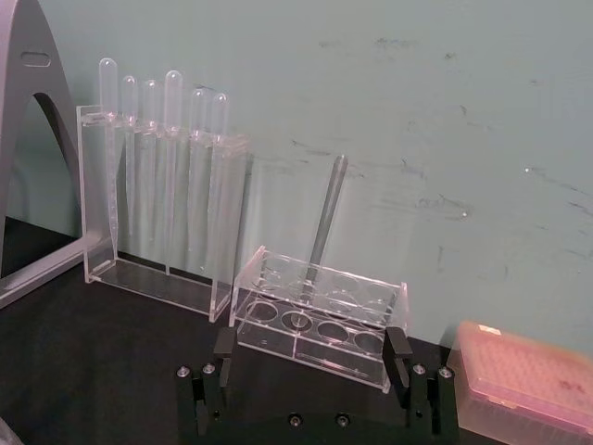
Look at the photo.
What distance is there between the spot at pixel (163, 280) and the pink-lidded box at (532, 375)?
373 mm
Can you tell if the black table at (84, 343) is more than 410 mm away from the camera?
no
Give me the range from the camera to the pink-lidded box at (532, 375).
300 mm
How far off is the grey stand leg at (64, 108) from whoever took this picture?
356 mm
